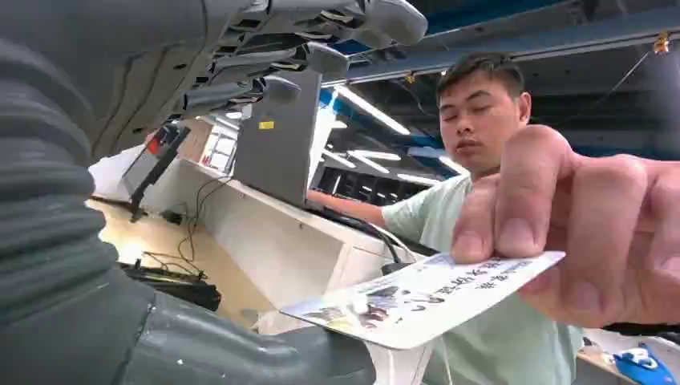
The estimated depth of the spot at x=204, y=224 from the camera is 139.7 cm.
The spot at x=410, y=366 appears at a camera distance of 44.9 cm.
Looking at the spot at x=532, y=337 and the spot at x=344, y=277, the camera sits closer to the spot at x=344, y=277.
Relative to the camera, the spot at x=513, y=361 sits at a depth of 55.5 cm.
